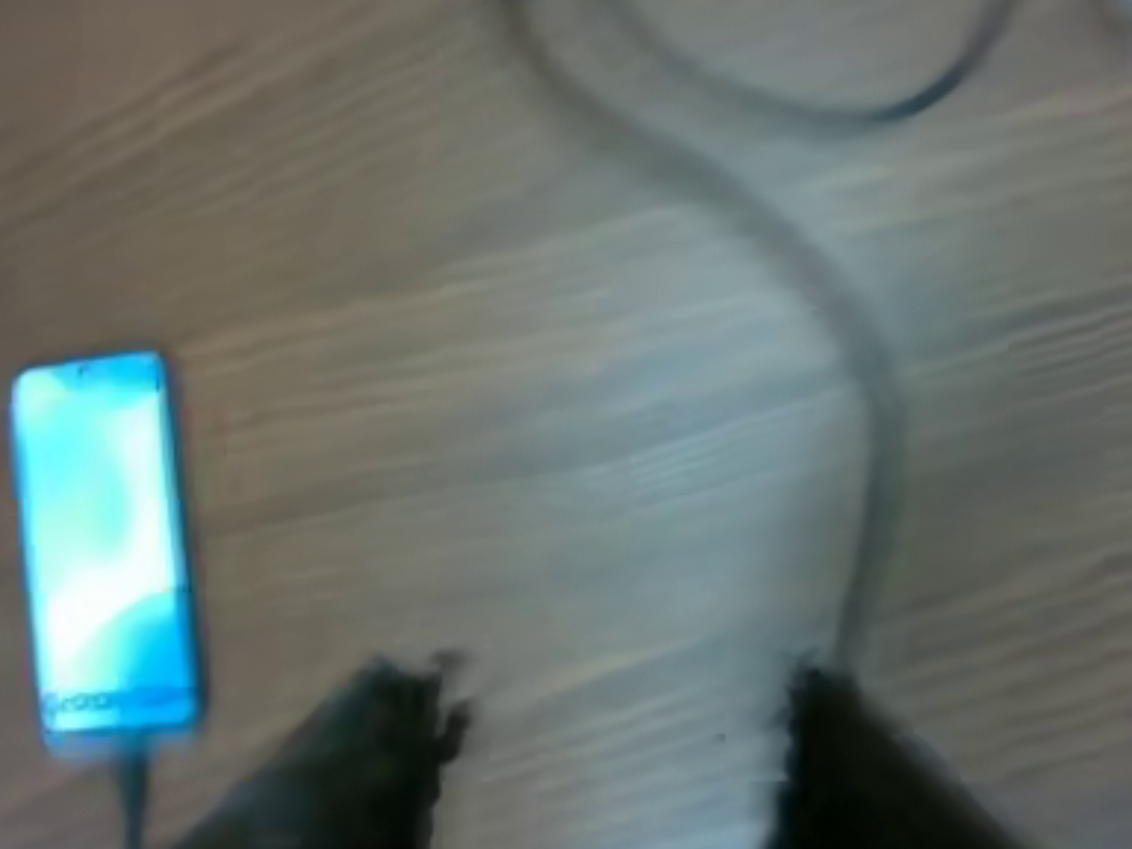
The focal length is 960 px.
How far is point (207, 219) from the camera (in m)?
0.406
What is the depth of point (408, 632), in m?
0.384
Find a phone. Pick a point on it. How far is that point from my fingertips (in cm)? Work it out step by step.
Where the fingertips would meet: at (620, 715), depth ≈ 9.5 cm
Phone: at (89, 408), depth ≈ 40.3 cm
Forward = object depth - fingertip depth = 40.3 - 9.5 = 30.8 cm
Right of the fingertips ≈ -22.5 cm
Down from the fingertips ≈ -1.6 cm
Straight-line distance = √(forward² + right² + down²) = √(30.8² + (-22.5)² + (-1.6)²) = 38.2 cm
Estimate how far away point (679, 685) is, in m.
0.364
